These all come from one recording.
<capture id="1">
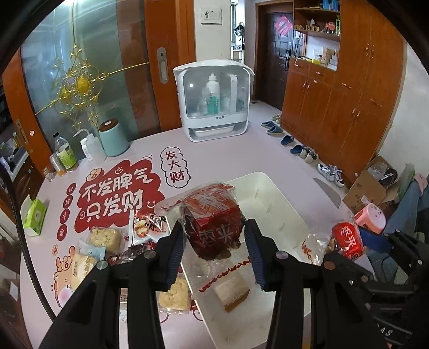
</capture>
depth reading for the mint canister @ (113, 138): 53.3 cm
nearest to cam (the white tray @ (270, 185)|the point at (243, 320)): The point at (243, 320)
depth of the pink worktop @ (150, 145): 62.3 cm
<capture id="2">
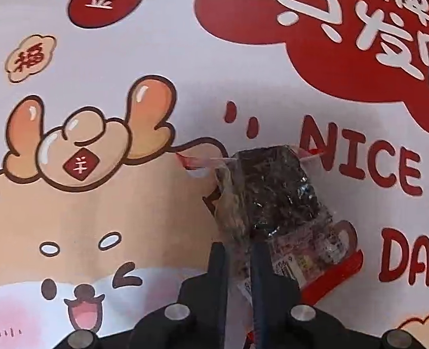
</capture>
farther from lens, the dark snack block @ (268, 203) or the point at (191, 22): The point at (191, 22)
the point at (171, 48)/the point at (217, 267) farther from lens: The point at (171, 48)
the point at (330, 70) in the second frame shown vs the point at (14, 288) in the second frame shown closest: The point at (14, 288) in the second frame shown
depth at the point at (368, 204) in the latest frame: 16.0 cm
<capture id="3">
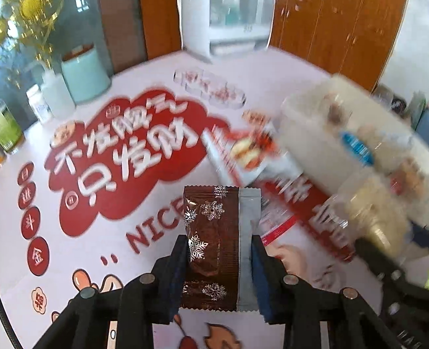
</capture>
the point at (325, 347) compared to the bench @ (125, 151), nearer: The point at (325, 347)
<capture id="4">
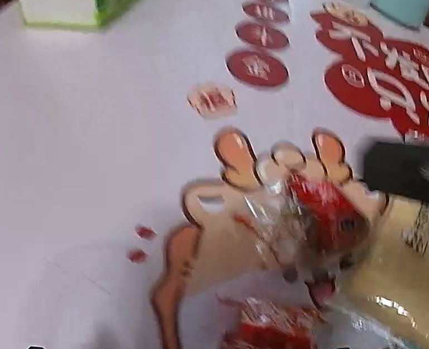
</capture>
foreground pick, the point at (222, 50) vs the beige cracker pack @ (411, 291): The beige cracker pack @ (411, 291)
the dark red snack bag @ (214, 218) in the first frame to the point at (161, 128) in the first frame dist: 71.1 cm
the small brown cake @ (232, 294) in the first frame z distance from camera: 25.7 cm
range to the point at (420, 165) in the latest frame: 9.1 cm
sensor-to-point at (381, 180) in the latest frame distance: 10.7 cm
